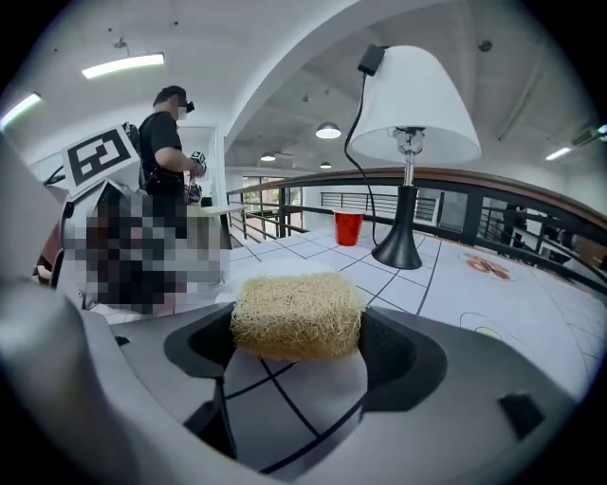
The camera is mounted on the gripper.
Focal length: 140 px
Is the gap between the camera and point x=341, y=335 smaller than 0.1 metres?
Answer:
yes
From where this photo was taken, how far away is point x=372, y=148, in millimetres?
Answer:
229 millimetres
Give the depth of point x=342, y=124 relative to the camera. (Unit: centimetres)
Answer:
386.6 centimetres
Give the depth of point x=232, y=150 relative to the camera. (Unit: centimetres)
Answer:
424.3 centimetres
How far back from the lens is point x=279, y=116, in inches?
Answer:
133.9 inches
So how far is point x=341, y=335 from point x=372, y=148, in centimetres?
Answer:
29.8 centimetres
